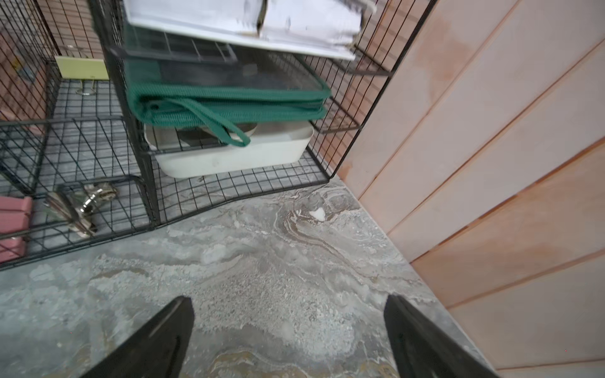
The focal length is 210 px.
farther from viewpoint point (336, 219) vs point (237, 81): point (336, 219)
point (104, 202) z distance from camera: 8 inches
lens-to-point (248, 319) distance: 7 inches
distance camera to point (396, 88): 11 inches
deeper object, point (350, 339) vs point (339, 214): point (339, 214)
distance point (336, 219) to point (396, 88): 7 inches
